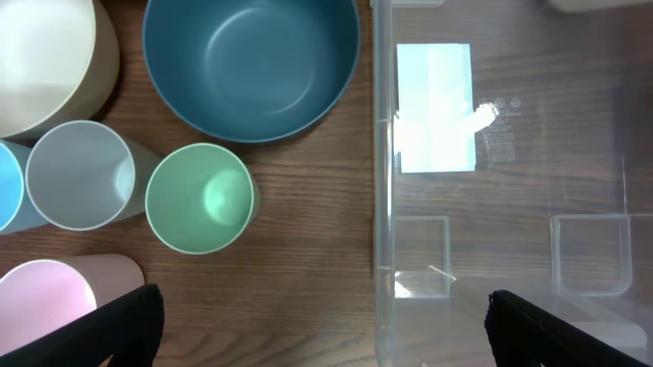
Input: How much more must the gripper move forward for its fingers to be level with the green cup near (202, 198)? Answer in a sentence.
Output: Along the gripper's pointing direction, the green cup near (202, 198) lies ahead of the fingertips by 19.8 cm.
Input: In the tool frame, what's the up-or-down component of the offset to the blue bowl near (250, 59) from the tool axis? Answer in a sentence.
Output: On the wrist cam picture, the blue bowl near (250, 59) is away from where the fingers aim, vertically, by 4.1 cm up.
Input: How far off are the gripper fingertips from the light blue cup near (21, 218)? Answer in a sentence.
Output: The gap from the gripper tips to the light blue cup near (21, 218) is around 26.0 cm.
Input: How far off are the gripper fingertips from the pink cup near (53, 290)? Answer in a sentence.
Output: Distance from the claw tips to the pink cup near (53, 290) is estimated at 28.8 cm.
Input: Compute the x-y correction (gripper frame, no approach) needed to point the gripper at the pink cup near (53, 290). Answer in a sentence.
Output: In the gripper's frame, pointing the fingers straight at the pink cup near (53, 290) calls for a shift of 22.5 cm left and 12.3 cm down.
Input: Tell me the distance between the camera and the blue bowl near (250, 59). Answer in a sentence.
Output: The range from the camera to the blue bowl near (250, 59) is 31.6 cm.
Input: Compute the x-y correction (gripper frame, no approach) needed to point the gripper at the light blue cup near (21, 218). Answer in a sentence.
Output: To center the light blue cup near (21, 218) on the tool axis, the gripper moves 21.9 cm left and 5.3 cm down.
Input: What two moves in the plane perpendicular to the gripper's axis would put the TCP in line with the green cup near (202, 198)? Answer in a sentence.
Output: In the tool frame, pointing the fingers straight at the green cup near (202, 198) calls for a shift of 11.6 cm left and 7.4 cm down.
